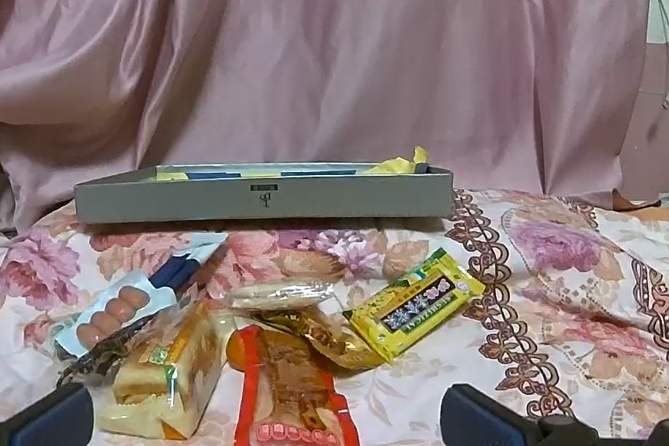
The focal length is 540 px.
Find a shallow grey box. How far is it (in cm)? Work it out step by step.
Pixel: (308, 190)
Edges: (75, 196), (452, 188)
Apparent size = sqrt((452 - 75)**2 + (196 - 188)**2) = 377 px
True size ~ 34.4 cm
Depth = focal length * true size / apparent size = 540 * 34.4 / 377 = 49.3 cm
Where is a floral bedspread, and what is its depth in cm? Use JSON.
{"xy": [618, 322], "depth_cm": 40.4}
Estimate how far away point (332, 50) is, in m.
0.72
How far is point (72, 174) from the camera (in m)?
0.65
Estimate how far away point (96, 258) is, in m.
0.51
